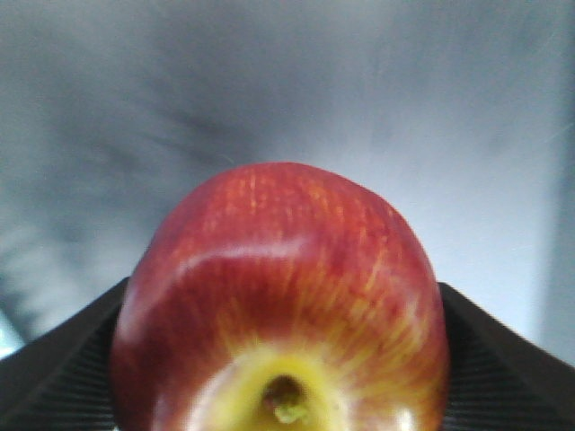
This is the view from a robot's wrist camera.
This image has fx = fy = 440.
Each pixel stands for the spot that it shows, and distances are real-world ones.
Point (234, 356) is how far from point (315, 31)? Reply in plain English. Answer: Going straight from point (315, 31) to point (234, 356) covers 16.1 centimetres.
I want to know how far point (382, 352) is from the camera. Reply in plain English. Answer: The distance between the lens and point (382, 352) is 7.8 centimetres.
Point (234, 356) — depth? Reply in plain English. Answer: Point (234, 356) has a depth from the camera of 7.1 centimetres.
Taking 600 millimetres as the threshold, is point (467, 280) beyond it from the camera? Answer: No
